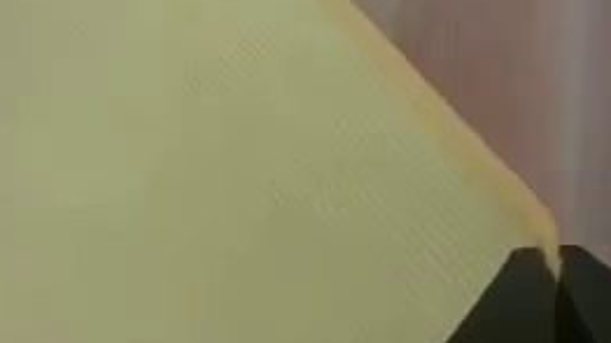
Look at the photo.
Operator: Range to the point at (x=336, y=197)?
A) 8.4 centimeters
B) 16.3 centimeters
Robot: B
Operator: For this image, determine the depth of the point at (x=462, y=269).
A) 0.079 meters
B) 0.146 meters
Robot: B
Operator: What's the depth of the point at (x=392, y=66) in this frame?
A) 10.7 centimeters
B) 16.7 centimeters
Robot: B
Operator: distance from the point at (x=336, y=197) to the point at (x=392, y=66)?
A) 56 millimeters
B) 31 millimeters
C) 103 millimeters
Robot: B
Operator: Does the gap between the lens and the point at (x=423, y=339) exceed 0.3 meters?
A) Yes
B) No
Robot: B
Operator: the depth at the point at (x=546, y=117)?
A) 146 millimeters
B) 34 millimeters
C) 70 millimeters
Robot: A
